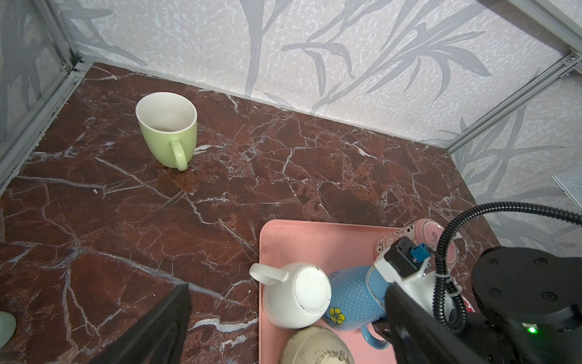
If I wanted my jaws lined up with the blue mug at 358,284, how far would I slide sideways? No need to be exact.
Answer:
right: 10 cm
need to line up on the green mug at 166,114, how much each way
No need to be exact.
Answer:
left: 21 cm, up: 2 cm
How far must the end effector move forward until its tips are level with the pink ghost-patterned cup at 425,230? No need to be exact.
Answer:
22 cm
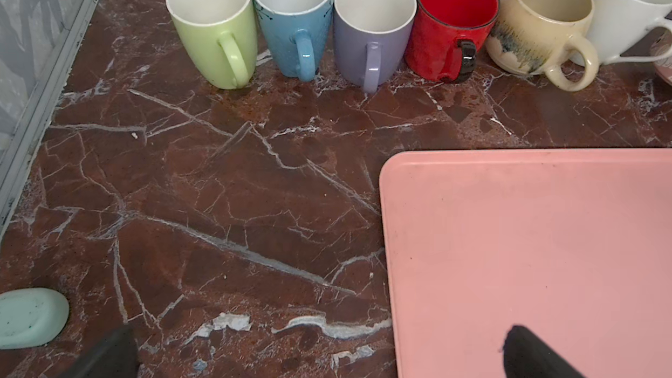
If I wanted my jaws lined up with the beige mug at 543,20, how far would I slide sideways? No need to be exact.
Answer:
right: 22 cm
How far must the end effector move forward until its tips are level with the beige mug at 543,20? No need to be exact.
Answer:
32 cm
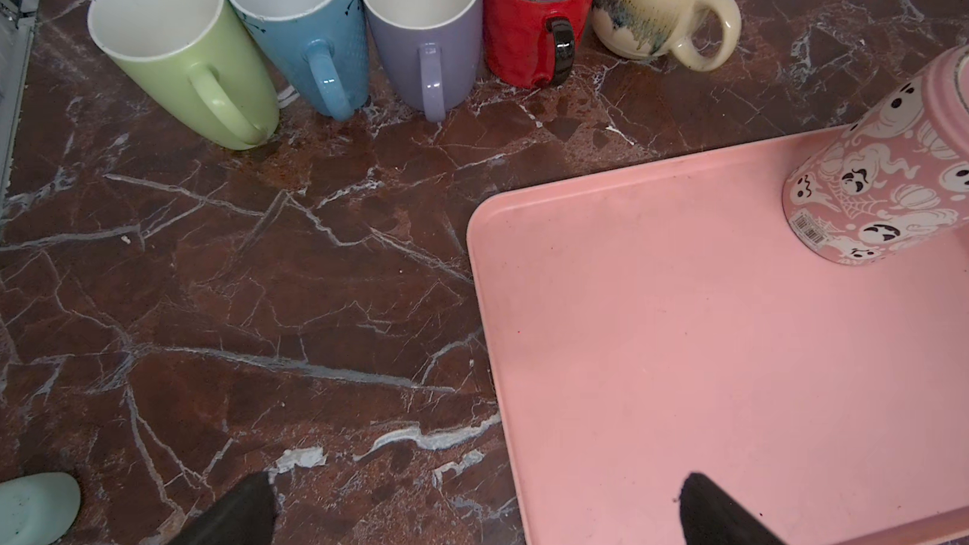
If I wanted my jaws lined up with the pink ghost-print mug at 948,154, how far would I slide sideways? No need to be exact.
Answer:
right: 25 cm
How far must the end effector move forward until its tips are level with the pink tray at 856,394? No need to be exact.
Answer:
15 cm
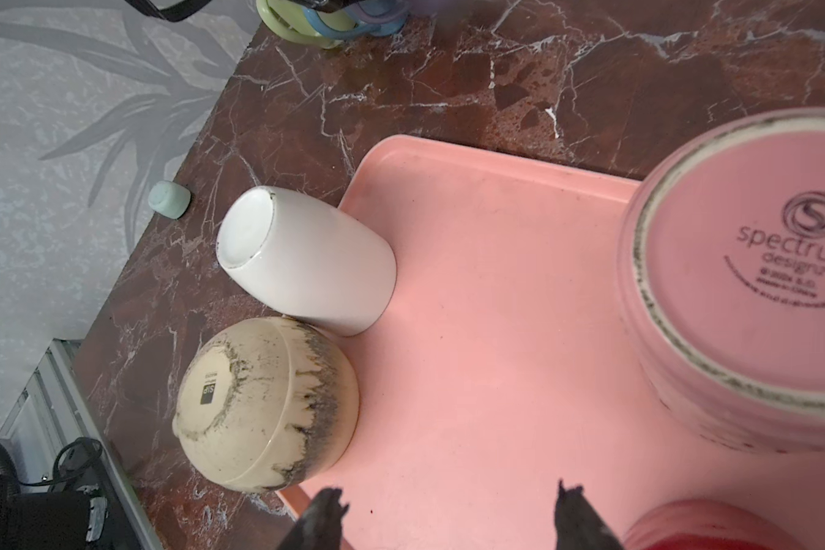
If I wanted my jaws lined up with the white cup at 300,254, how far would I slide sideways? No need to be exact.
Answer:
left: 9 cm
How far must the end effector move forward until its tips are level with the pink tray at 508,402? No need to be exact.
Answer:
12 cm
